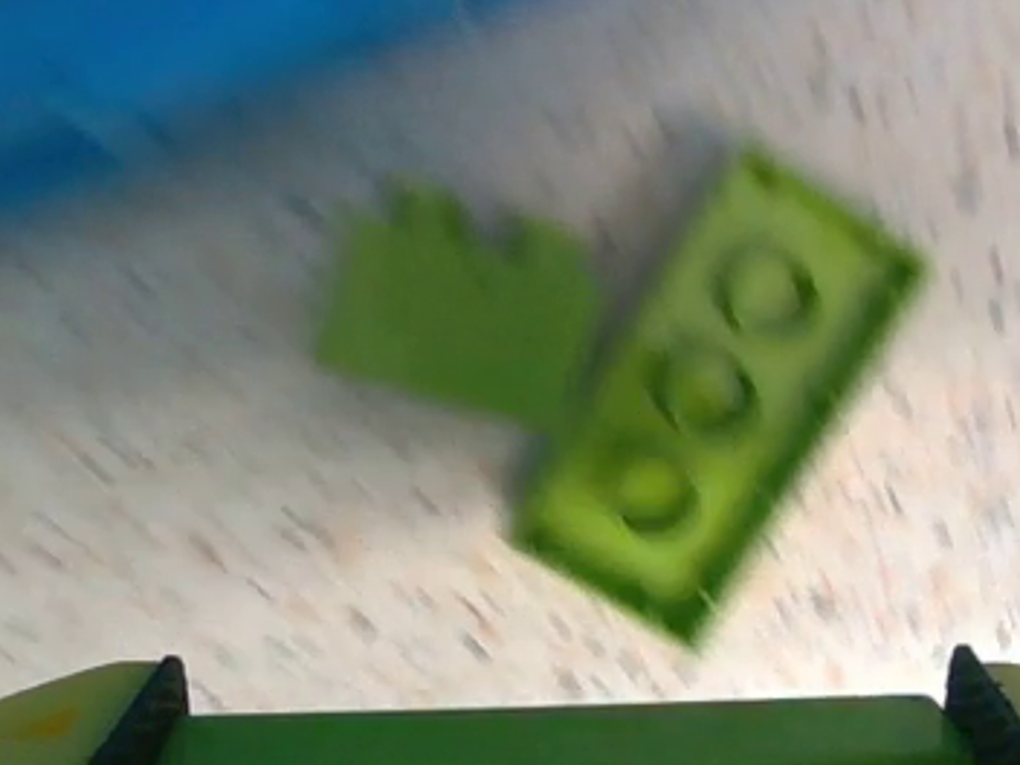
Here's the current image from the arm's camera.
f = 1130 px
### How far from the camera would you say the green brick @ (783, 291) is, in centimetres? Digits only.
15.8

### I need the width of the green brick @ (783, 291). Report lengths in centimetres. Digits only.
3.0

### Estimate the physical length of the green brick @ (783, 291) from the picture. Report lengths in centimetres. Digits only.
6.3

